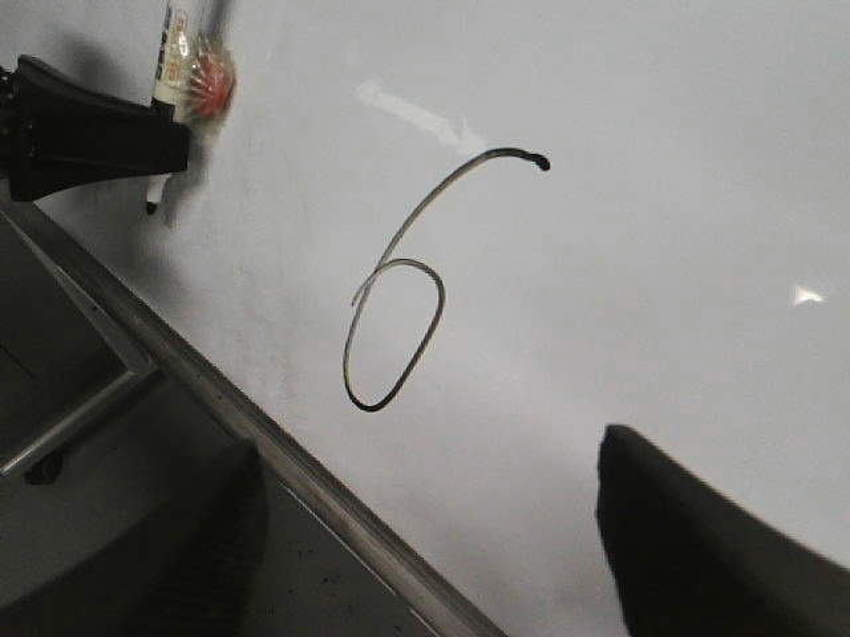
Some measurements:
wrist camera vertical offset from the gripper's centerline to the marker at (169, 102)
In centimeters, please. No need to be exact. -> 5 cm up.
From the jaws, how far left or right is the marker at (169, 102)? In centimeters, please. No need to be exact. -> 12 cm left.
Would a 13 cm advance of the TCP along its approach vector fall short of the marker at (169, 102)? -> Yes.
